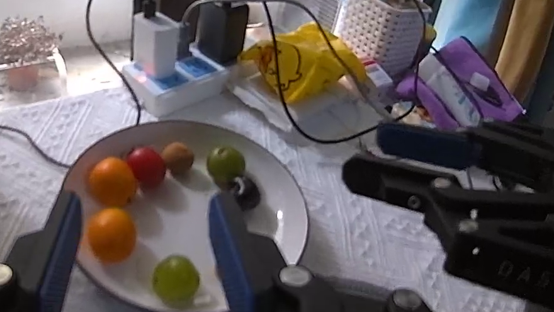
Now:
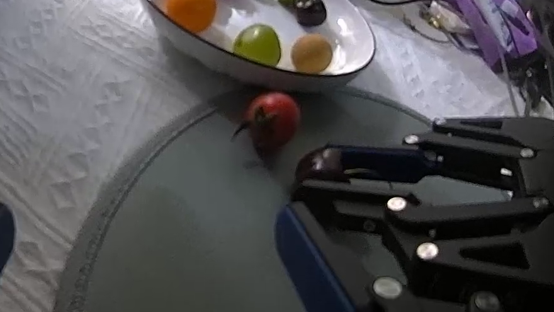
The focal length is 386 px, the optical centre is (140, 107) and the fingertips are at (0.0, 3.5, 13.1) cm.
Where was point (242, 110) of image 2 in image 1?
out of view
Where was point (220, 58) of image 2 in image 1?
[137, 302]
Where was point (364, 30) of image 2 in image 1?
[299, 211]
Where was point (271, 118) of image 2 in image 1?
out of view
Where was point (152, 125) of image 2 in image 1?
out of view
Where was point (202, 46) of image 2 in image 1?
[120, 289]
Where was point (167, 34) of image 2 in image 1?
[91, 267]
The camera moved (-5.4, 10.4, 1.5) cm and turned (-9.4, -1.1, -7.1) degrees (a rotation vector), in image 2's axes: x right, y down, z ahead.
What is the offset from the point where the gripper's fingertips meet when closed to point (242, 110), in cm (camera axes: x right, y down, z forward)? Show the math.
In image 1: out of view, so can't triangulate
Depth by eye: about 20.8 cm
Right of the camera = (x - centre x) * depth / focal length = (242 - 140) * 20.8 / 386 = 5.5 cm
Down from the camera = (y - centre y) * depth / focal length = (110 - 107) * 20.8 / 386 = 0.2 cm
Offset = (right, down, depth) - fingertips = (5.5, 0.2, 20.8) - (0.0, 3.5, 13.1) = (5.5, -3.3, 7.7) cm
Would closing now pinch that exact spot? no
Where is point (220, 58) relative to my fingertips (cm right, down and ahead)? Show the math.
In image 1: (137, 302)
Lens distortion: too large to triangulate
Depth by eye: about 20.0 cm
Right of the camera = (x - centre x) * depth / focal length = (220 - 140) * 20.0 / 386 = 4.1 cm
Down from the camera = (y - centre y) * depth / focal length = (58 - 107) * 20.0 / 386 = -2.5 cm
Offset = (right, down, depth) - fingertips = (4.1, -2.5, 20.0) - (0.0, 3.5, 13.1) = (4.1, -6.0, 6.9) cm
Would closing now pinch that exact spot? no
